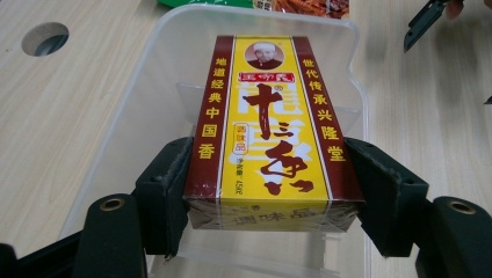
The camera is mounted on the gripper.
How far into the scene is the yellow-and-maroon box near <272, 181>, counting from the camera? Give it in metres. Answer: Depth: 0.080 metres.
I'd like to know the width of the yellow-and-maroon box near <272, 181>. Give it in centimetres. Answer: My estimate is 5.3 centimetres.
